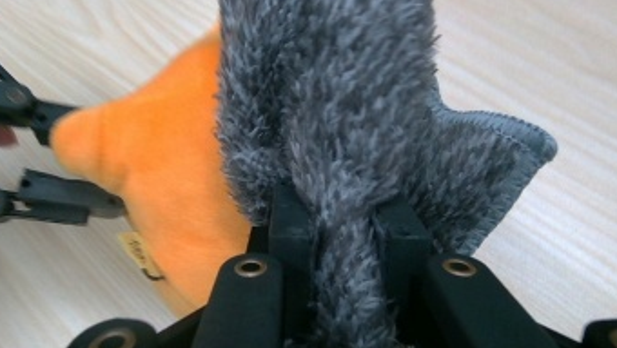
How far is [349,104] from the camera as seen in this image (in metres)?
0.084

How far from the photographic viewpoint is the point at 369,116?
85mm

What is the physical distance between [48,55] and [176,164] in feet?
0.653

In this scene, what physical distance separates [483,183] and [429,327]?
48mm

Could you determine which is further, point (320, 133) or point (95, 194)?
point (95, 194)

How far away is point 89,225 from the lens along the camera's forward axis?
216 mm

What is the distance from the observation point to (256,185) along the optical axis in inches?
3.74

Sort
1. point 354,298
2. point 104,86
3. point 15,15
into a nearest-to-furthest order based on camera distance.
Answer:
1. point 354,298
2. point 104,86
3. point 15,15

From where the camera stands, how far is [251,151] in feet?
0.304

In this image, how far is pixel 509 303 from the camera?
62 mm

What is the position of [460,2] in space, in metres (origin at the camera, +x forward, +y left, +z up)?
(0.274, -0.104, 0.118)

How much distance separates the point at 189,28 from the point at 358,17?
22.4cm

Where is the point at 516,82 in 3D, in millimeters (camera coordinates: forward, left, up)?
(245, -128, 56)

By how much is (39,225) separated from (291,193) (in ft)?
0.635

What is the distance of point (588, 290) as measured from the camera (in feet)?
0.642

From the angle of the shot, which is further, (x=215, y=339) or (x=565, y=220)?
(x=565, y=220)

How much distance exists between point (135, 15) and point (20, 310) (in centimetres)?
20.3

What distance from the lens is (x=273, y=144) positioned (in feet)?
0.308

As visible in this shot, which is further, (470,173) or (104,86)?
(104,86)

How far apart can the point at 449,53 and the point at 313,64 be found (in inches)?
7.89

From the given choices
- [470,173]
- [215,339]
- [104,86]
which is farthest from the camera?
[104,86]

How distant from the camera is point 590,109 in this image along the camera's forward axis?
236 mm

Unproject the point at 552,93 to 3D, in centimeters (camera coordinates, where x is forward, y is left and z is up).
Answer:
(24.1, -14.7, 4.9)
